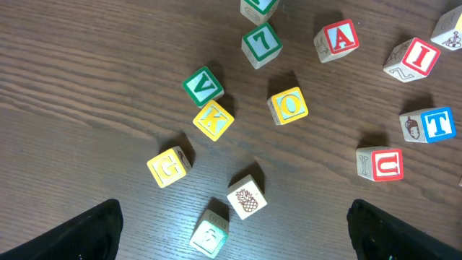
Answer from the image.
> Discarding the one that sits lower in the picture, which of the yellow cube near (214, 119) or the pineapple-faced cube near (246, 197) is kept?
The yellow cube
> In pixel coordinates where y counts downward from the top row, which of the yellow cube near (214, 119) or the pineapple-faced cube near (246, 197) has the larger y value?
The pineapple-faced cube
